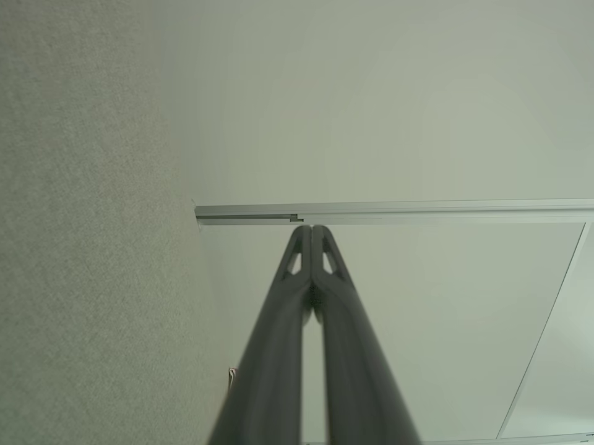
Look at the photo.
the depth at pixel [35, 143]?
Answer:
Approximately 18.2 centimetres.
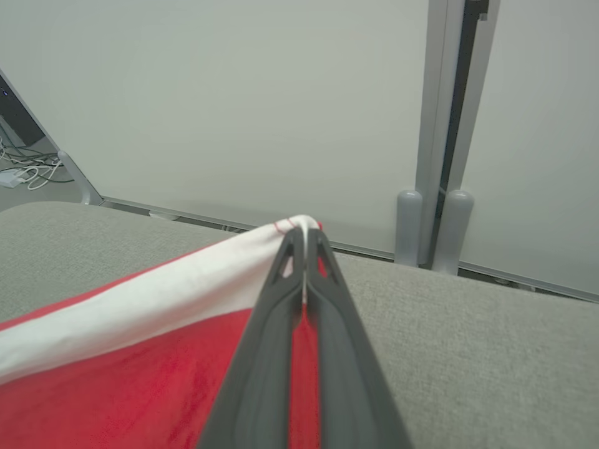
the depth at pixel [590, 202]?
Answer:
Approximately 39.1 centimetres.
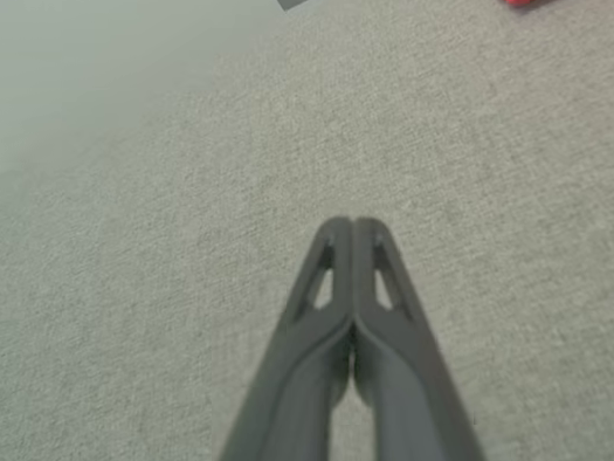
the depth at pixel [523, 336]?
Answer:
Approximately 15.0 centimetres.
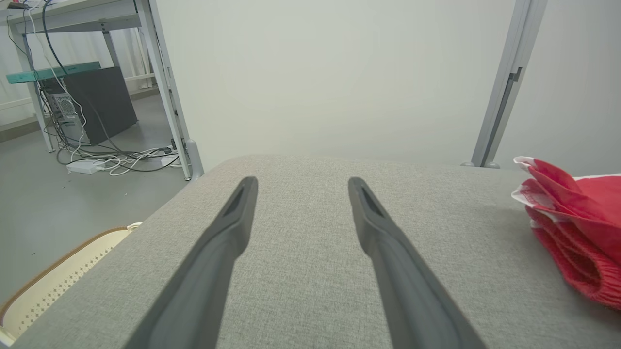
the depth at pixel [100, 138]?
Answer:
Approximately 160.5 centimetres.
